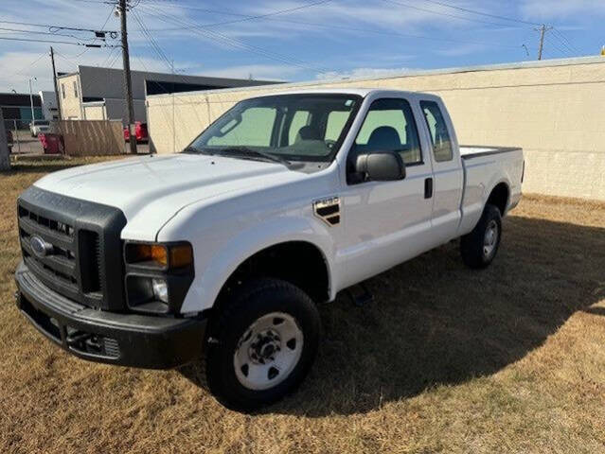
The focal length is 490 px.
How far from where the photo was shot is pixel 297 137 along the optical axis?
3793 millimetres

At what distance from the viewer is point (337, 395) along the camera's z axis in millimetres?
3164

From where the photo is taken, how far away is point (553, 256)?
6.36 metres

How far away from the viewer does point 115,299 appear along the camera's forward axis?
250cm

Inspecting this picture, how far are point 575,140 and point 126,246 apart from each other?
33.8 feet

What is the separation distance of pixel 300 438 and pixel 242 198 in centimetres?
139

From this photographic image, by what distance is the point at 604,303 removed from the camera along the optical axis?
480 centimetres

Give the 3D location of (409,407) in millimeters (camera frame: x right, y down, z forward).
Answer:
(663, 1117, 3064)

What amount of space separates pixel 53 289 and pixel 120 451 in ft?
3.26

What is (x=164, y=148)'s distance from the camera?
75.5ft

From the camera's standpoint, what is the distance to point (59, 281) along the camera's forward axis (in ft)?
9.18

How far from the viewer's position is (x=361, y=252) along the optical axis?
357 centimetres

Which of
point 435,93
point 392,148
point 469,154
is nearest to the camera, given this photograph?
point 392,148

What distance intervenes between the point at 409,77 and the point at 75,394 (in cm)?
1111

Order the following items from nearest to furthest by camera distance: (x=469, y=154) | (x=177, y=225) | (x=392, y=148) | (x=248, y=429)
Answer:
(x=177, y=225) < (x=248, y=429) < (x=392, y=148) < (x=469, y=154)

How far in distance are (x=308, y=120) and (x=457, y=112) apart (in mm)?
8802

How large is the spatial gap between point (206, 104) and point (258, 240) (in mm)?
18144

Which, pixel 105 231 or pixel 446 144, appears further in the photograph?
pixel 446 144

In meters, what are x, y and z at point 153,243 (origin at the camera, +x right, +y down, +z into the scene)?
(-0.72, 0.08, 2.39)

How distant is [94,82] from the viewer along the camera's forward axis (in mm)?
41281

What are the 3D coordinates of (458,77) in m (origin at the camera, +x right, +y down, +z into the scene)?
(3.66, -3.51, 11.59)

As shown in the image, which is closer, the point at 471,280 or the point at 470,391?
the point at 470,391

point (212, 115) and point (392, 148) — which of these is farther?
point (212, 115)
